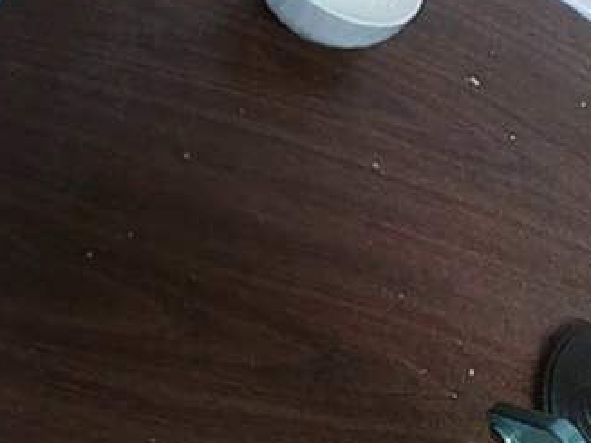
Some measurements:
Prompt: Which object lies further away from the lens, point (x=8, y=49) or point (x=44, y=382)?
Response: point (x=8, y=49)

Prompt: please estimate depth for point (x=163, y=297)
Measure in m.
Response: 0.326

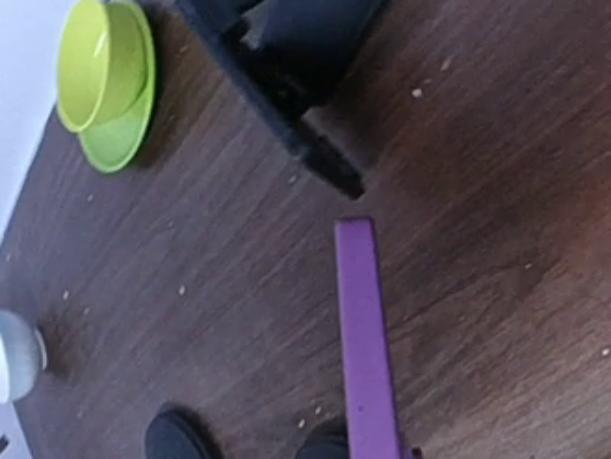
Prompt: Which object lies further away from the lens, point (x=136, y=201) or point (x=73, y=313)?
Response: point (x=73, y=313)

Prompt: please estimate depth for point (x=264, y=214)
Measure in m.
Response: 0.414

